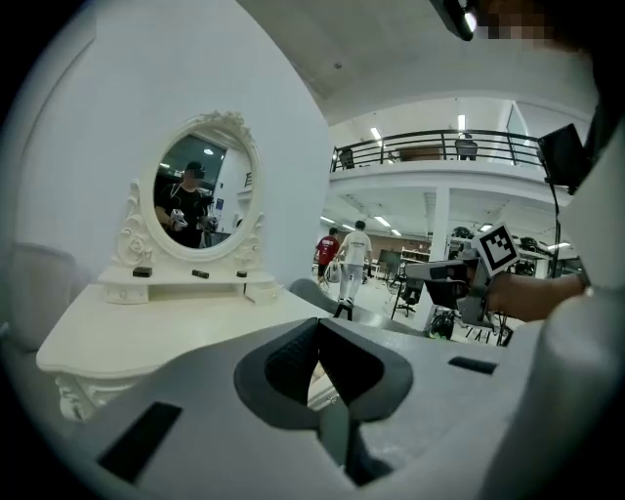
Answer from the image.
Query: Work out which of the surface at (283, 200) and the surface at (248, 272) is closer to the camera.
Result: The surface at (248, 272).
Query: Please report the distance between the lens and the surface at (230, 343). In inches, please.
Result: Roughly 2.6 inches.
Query: If you stretched a string from the surface at (283, 200) straight to the surface at (230, 343), how long would it be (inches)?
Result: Roughly 34.9 inches.
Query: Measure how far the surface at (410, 270) and the surface at (202, 153) are from each other. In inches, please.
Result: Roughly 33.8 inches.
Query: depth from camera for the surface at (410, 270)
In inches, please.
Result: Roughly 9.3 inches.
Query: Which has the lower depth value, the surface at (314, 159) or the surface at (202, 153)?
Result: The surface at (202, 153).
